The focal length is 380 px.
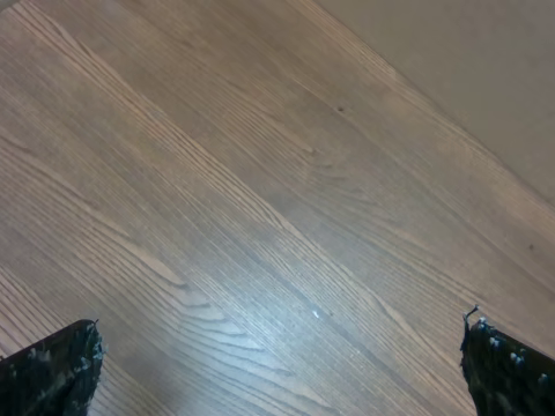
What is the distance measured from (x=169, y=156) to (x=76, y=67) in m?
0.186

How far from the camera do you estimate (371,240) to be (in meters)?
0.578

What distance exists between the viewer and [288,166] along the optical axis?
57.9cm

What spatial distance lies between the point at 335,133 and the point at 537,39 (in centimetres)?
31.5

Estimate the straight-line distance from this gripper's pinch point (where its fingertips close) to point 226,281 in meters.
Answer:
0.421

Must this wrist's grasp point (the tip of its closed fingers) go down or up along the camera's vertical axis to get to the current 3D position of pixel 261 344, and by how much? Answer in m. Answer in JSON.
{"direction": "down", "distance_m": 0.146}

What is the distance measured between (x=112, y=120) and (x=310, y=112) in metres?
0.301

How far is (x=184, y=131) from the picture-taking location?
0.554 m

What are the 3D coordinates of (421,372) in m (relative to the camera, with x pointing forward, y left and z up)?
(0.536, -0.209, -0.239)

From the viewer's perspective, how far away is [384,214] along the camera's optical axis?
598 millimetres

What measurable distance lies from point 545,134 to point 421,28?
0.273 m

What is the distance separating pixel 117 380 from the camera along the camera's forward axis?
441 mm

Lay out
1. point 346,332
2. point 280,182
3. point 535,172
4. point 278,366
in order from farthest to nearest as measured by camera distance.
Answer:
point 535,172 → point 280,182 → point 346,332 → point 278,366

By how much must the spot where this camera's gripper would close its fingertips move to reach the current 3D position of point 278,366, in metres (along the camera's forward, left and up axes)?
(0.395, 0.000, -0.174)

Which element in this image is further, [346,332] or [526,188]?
[526,188]

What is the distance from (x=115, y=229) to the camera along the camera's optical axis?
1.607 ft

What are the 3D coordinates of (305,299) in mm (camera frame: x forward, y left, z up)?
(525, -40, -129)

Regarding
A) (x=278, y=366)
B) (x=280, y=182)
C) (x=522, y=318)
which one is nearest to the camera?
(x=278, y=366)

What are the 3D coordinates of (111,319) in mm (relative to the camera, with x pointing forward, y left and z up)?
(459, 202, -136)

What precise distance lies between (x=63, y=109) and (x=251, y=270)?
341 mm

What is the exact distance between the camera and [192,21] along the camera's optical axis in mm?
614

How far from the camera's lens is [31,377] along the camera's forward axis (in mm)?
71

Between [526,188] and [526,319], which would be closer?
[526,319]

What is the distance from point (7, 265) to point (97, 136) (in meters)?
0.195

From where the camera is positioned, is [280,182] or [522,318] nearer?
[280,182]

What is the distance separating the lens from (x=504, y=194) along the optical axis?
676 millimetres

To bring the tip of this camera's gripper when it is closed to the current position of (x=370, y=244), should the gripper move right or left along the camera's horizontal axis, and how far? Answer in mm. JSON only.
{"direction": "right", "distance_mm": 142}
